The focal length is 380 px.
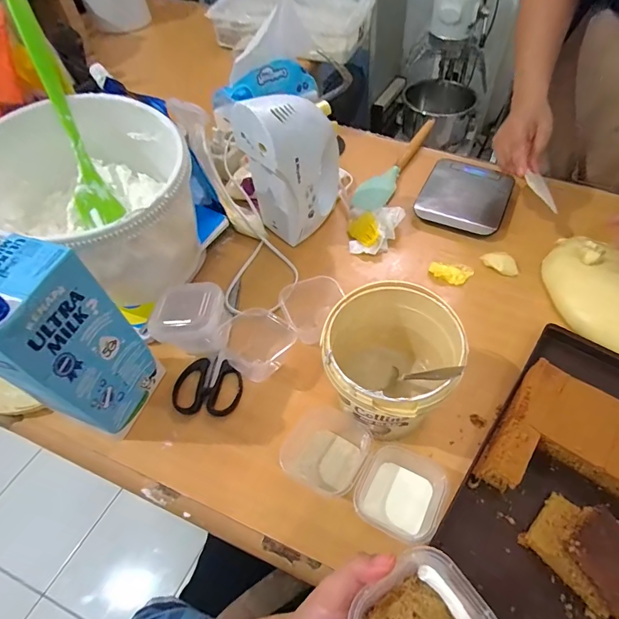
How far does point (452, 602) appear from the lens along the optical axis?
223mm

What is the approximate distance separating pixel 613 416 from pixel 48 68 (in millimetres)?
710

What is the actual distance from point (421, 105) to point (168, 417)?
1854 mm

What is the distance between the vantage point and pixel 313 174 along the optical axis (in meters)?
0.538

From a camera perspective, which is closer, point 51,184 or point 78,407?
point 78,407

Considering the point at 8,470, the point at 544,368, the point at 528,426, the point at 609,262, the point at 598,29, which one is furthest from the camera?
the point at 8,470

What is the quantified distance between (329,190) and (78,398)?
42.4 centimetres

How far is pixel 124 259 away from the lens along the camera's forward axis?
42.5cm

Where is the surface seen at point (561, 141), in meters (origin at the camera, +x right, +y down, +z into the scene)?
(0.459, -0.300, 0.682)

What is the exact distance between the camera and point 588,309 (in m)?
0.470

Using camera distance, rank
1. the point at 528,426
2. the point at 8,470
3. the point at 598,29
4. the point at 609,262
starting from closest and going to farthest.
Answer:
the point at 528,426
the point at 609,262
the point at 598,29
the point at 8,470

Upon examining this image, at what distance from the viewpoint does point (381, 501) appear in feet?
1.168

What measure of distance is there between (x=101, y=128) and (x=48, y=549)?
1975 mm

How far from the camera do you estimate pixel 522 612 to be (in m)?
0.290

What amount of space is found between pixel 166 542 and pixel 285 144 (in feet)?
3.966

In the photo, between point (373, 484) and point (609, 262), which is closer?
point (373, 484)

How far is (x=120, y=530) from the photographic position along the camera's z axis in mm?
1123

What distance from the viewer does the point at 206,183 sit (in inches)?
23.60

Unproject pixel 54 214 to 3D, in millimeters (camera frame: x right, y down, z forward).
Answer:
(-297, -107, 512)

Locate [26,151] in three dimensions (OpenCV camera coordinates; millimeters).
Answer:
(-304, -167, 483)

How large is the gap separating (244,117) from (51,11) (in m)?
0.790

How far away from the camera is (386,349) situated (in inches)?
17.27
